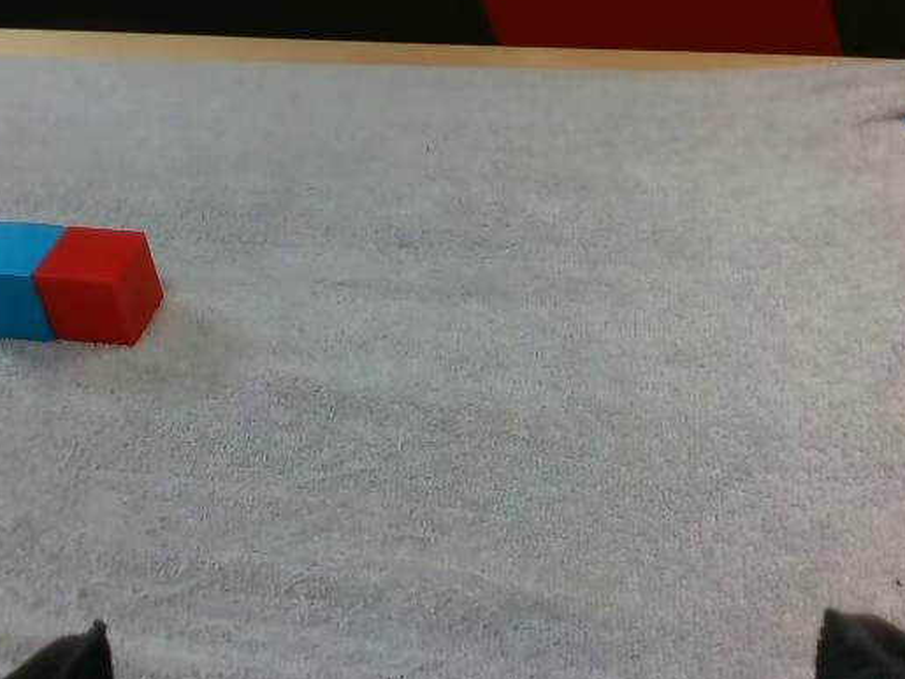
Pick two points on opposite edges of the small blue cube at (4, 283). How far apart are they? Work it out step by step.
Physical size ≈ 5.4 cm
Edge pixels: (0, 337), (10, 221)
Size in pixels = √((10 − 0)² + (337 − 221)²) = 116 px
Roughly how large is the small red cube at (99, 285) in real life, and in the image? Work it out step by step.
Physical size ≈ 5.7 cm
Edge pixels: (35, 281), (160, 289)
Size in pixels = √((160 − 35)² + (289 − 281)²) = 125 px
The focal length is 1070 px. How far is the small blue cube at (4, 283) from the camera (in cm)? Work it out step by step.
Distance = focal length × physical size ÷ size in pixels = 1070 × 5.4 ÷ 116 = 49.8 cm
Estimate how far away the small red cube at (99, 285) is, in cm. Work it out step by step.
Distance = focal length × physical size ÷ size in pixels = 1070 × 5.7 ÷ 125 = 48.8 cm
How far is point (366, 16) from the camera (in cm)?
98.9
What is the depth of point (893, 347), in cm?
45.7
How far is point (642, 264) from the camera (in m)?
0.51
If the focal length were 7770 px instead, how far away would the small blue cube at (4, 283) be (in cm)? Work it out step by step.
Distance = focal length × physical size ÷ size in pixels = 7770 × 5.4 ÷ 116 = 361.7 cm
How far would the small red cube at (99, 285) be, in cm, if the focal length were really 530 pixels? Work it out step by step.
Distance = focal length × physical size ÷ size in pixels = 530 × 5.7 ÷ 125 = 24.2 cm
